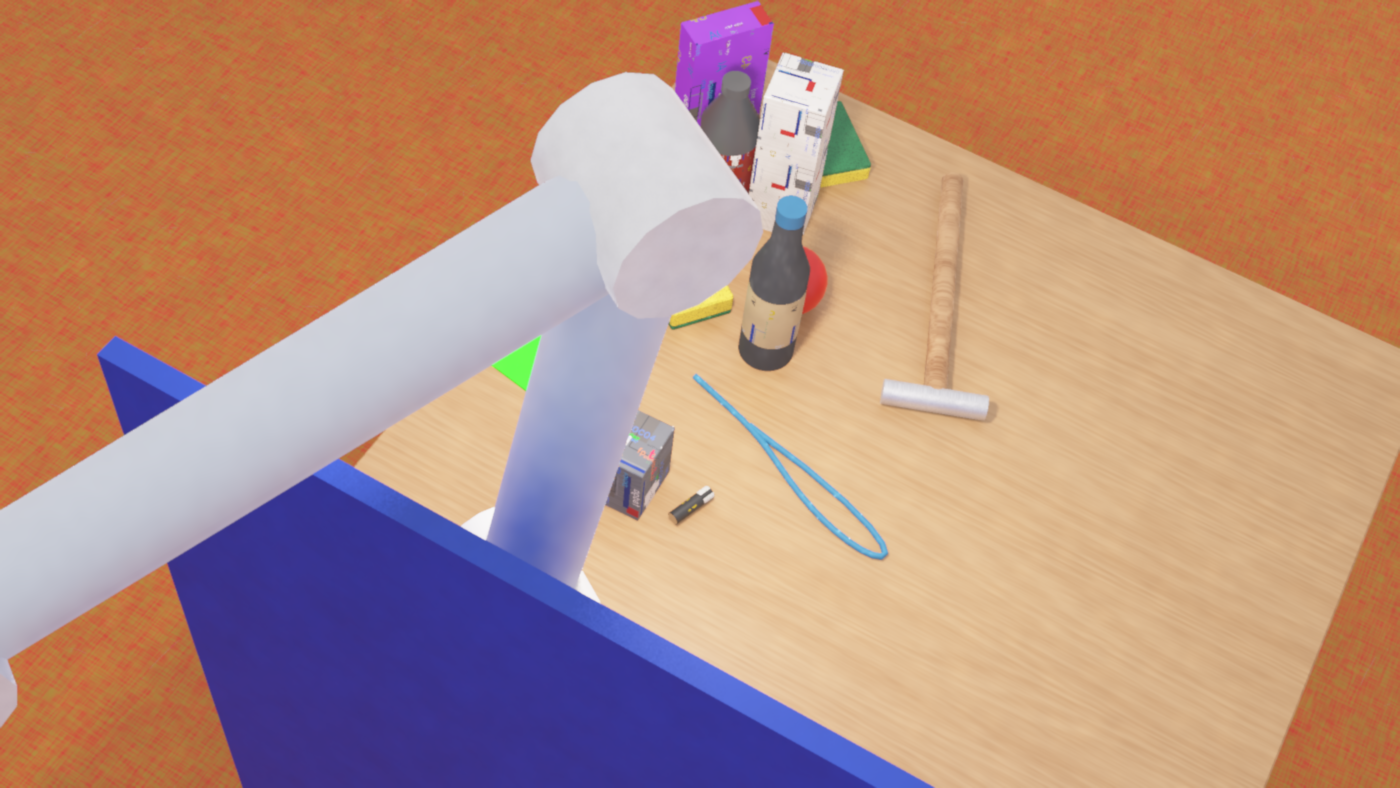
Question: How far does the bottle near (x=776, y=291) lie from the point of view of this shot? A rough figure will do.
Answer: 177 cm

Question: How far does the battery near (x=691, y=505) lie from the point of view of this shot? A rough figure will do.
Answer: 176 cm

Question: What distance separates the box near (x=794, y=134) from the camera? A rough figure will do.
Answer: 186 cm

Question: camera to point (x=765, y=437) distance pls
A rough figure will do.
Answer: 182 cm

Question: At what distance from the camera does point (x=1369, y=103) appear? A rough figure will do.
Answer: 319 cm

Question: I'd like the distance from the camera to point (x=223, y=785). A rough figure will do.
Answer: 229 cm

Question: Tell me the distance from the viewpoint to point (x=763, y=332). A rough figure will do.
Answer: 183 cm

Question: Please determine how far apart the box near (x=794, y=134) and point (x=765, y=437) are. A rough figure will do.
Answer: 32 cm

